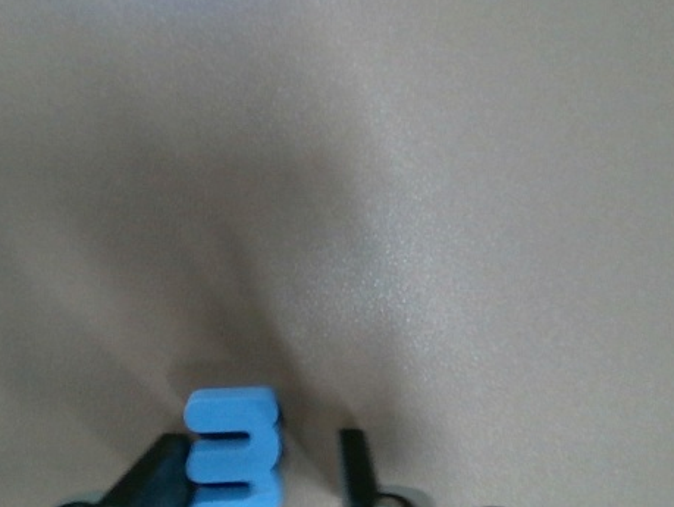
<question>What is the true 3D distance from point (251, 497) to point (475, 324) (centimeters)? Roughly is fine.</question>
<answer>7 cm</answer>
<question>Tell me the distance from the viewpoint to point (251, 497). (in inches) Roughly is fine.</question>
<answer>5 in</answer>
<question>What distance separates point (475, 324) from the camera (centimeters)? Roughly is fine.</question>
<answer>15 cm</answer>
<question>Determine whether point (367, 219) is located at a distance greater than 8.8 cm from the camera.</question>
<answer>yes</answer>
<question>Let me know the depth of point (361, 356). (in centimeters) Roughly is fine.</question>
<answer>15 cm</answer>
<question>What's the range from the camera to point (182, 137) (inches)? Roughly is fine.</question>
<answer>5 in</answer>
